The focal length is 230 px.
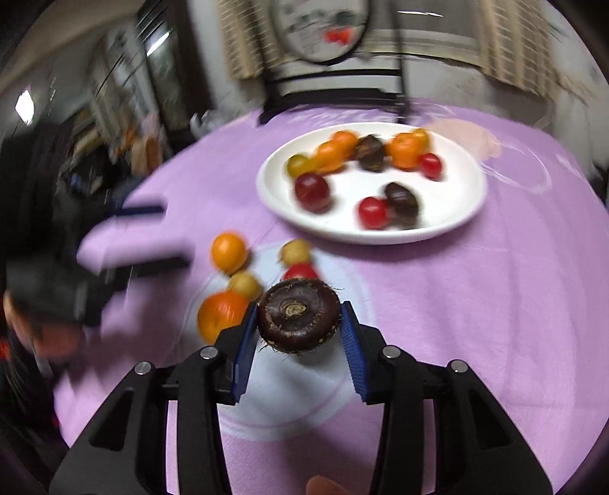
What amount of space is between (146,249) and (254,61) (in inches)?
45.62

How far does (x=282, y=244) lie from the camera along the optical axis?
220 mm

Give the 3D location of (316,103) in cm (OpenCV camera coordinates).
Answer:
(3.7, -35.2, 48.9)

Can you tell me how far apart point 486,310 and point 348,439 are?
0.427 feet

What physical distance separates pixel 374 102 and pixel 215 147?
1.177 ft

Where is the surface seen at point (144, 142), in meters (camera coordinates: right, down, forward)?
(-1.247, -0.839, 1.413)

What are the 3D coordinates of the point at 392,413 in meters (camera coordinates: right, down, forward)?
(0.024, 0.044, 0.047)

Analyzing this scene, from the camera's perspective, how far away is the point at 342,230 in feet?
0.537

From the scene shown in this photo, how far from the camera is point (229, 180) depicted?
33.1 cm

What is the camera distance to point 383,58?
28.89 inches

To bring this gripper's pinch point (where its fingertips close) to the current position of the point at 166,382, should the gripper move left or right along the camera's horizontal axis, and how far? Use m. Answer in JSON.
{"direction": "left", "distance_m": 0.048}

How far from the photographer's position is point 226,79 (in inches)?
47.43

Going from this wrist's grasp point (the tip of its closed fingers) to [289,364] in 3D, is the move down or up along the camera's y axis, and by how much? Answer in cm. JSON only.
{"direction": "down", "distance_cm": 4.1}

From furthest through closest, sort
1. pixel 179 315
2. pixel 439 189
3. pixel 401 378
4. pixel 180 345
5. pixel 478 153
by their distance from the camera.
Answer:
pixel 478 153, pixel 439 189, pixel 179 315, pixel 180 345, pixel 401 378

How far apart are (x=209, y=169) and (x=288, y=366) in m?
0.356

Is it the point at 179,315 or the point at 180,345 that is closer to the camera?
the point at 180,345

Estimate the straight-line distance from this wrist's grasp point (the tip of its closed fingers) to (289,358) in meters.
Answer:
0.042

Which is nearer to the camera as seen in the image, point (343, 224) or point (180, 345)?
point (180, 345)

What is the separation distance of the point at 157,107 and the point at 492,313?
2201 mm

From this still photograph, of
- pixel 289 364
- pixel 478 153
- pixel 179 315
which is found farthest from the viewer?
pixel 478 153

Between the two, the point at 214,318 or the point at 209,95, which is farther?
the point at 209,95

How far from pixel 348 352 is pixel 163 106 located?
6.705 feet

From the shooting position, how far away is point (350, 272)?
0.597 ft

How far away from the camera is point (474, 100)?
0.646 meters

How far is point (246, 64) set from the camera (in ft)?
2.849

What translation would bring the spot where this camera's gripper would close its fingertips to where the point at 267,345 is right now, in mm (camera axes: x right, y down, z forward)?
(-25, 32, 26)

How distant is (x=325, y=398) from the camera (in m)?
0.122
